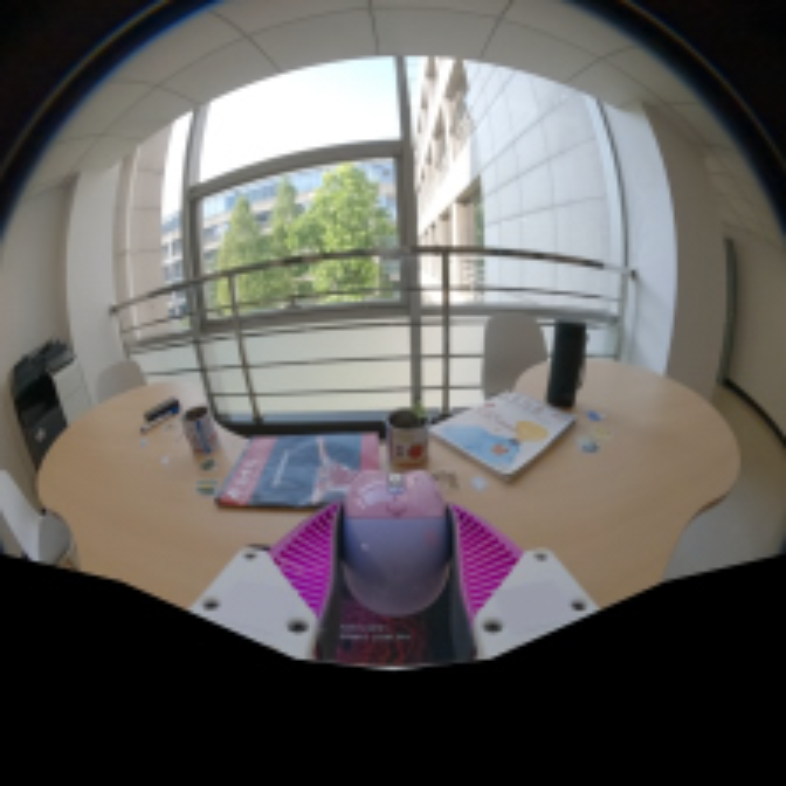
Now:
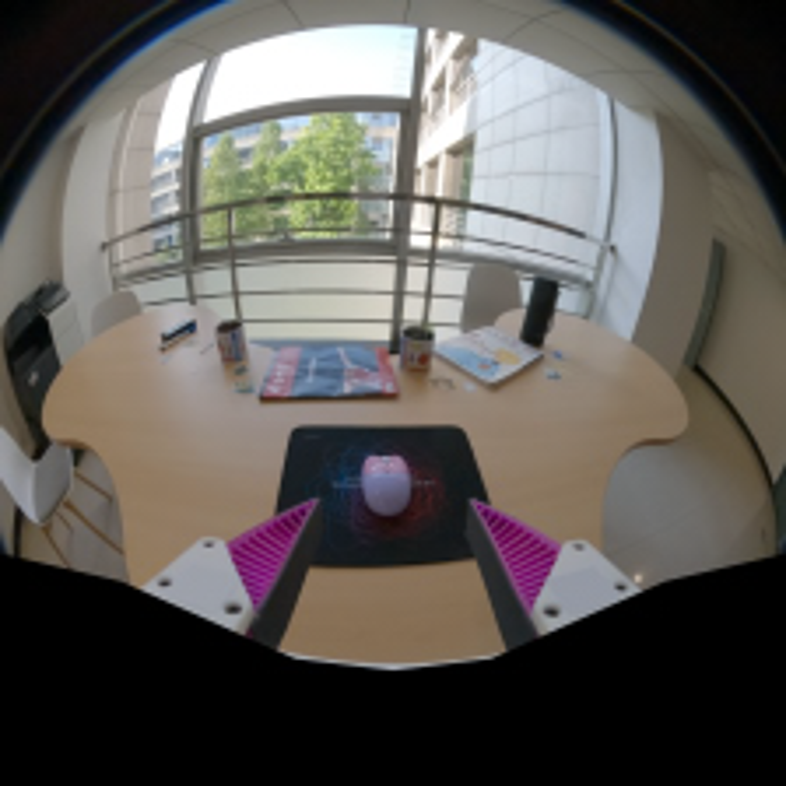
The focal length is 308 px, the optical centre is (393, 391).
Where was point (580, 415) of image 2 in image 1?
[625, 499]
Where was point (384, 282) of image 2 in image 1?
[398, 346]
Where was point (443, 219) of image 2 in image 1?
[456, 270]
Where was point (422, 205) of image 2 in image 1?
[429, 257]
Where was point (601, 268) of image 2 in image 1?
[625, 298]
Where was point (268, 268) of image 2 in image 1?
[276, 338]
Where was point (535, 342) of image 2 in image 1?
[564, 404]
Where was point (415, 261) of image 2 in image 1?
[429, 320]
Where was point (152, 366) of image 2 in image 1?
[131, 450]
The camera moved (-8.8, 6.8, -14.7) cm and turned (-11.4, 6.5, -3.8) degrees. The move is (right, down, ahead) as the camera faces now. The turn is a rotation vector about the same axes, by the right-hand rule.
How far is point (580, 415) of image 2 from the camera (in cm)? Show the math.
In image 1: (625, 499)
Lens distortion: too large to triangulate
Estimated depth ≈ 59.3 cm
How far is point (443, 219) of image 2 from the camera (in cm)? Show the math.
In image 1: (456, 270)
Lens distortion: too large to triangulate
Estimated depth ≈ 165.2 cm
